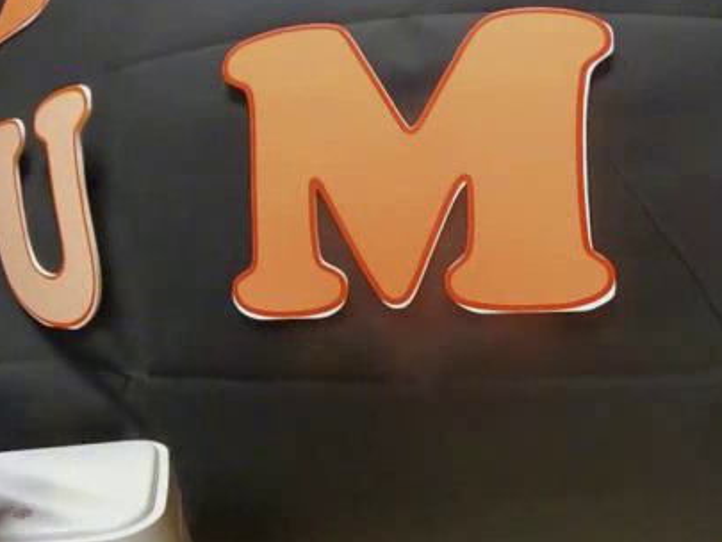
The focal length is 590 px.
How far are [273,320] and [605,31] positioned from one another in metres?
0.433

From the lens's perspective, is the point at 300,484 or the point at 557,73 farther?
the point at 300,484

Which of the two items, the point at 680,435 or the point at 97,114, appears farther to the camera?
the point at 97,114

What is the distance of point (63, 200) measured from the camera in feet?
1.880

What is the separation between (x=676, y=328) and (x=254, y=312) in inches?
15.84

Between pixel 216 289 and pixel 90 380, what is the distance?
0.228 m

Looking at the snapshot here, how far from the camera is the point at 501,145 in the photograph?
1.558 ft

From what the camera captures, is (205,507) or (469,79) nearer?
(469,79)

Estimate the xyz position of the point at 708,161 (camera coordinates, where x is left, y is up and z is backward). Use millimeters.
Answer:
(-297, 118, -428)

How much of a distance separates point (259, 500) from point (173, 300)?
10.42 inches

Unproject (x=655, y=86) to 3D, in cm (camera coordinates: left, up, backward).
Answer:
(-24.5, 19.3, -43.4)

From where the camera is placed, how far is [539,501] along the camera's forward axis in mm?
512

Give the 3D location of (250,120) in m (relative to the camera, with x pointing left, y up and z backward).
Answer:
(0.115, 0.163, -0.537)

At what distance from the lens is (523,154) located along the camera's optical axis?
0.471m

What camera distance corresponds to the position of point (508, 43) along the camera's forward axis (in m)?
0.462

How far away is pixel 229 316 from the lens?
0.575 m

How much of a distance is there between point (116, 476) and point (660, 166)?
1.757 ft

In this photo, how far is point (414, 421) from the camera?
1.753 ft

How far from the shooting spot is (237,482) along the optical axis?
607 mm

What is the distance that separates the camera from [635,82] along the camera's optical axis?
438 millimetres

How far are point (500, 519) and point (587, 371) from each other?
20.6 cm
